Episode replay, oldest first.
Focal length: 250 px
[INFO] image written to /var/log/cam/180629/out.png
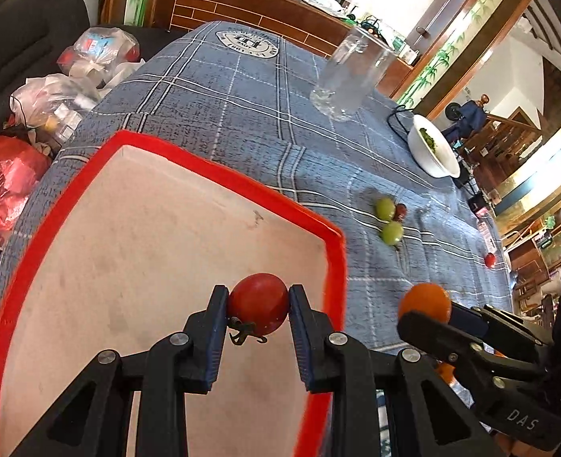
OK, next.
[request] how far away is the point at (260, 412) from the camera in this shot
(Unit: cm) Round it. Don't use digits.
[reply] thirteen centimetres
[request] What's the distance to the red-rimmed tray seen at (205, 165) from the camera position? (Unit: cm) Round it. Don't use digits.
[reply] seventeen centimetres
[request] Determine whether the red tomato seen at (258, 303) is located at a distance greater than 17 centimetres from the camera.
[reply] no
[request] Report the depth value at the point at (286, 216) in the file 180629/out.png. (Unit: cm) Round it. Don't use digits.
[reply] twenty centimetres
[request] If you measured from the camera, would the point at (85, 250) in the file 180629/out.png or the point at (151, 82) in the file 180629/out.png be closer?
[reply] the point at (85, 250) in the file 180629/out.png
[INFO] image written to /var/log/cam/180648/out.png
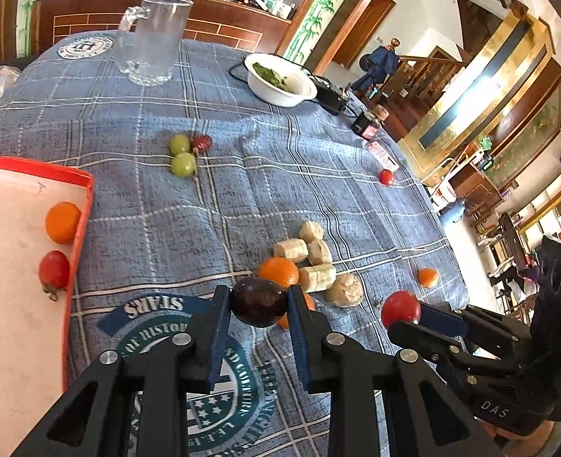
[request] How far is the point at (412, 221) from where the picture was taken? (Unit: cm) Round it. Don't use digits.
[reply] forty-five centimetres
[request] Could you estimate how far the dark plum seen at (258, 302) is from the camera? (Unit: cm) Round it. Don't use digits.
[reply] eleven centimetres
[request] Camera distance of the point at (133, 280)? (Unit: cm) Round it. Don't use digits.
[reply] seventeen centimetres
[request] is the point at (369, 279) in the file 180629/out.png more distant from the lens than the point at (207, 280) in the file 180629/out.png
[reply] yes
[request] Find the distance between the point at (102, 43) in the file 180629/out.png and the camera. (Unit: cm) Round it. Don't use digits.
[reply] forty-three centimetres
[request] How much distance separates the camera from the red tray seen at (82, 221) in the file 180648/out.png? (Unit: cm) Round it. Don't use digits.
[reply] fifteen centimetres
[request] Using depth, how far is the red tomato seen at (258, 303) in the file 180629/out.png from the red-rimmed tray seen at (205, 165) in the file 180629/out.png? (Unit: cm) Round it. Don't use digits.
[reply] eleven centimetres
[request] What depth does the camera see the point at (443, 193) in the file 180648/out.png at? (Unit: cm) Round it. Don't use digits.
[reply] two hundred nineteen centimetres
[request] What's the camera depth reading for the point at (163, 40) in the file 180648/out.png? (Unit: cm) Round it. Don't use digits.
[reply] twenty-six centimetres
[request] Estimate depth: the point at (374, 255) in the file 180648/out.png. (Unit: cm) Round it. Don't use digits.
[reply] thirty-two centimetres
